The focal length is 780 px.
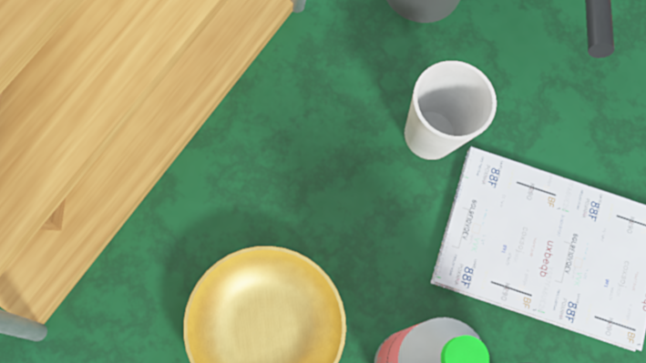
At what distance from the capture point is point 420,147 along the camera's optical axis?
0.735 metres

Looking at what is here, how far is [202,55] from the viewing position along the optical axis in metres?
0.753

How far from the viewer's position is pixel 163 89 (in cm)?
74.0

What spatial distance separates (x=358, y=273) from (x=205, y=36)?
272mm

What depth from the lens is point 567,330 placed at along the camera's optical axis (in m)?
0.733

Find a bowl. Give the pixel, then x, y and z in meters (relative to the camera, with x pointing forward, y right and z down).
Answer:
[264, 327], at (0.704, -0.053, 0.132)

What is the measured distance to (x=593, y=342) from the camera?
0.733m

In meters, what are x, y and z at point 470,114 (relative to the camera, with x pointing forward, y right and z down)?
(0.728, 0.138, -0.063)

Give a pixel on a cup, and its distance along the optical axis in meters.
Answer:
(448, 108), 0.757 meters

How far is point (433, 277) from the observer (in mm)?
733

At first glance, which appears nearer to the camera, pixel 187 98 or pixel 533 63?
pixel 187 98

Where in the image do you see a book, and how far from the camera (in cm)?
(552,249), 73.9 cm

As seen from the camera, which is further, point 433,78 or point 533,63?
point 533,63

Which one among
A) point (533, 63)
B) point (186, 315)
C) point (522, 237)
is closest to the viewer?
point (186, 315)

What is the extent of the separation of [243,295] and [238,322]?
0.025m

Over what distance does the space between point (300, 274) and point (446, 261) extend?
138 millimetres

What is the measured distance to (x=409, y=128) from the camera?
72.9 centimetres

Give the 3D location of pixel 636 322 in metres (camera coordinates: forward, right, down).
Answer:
(0.728, 0.291, 0.131)

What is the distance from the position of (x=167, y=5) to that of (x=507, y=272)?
1.282 feet

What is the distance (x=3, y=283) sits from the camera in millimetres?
681
